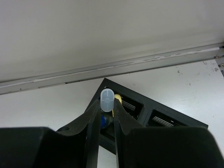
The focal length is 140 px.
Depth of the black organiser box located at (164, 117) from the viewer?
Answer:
23.6 cm
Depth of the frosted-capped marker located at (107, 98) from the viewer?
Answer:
13.6 cm
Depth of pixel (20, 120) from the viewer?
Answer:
37.8 cm
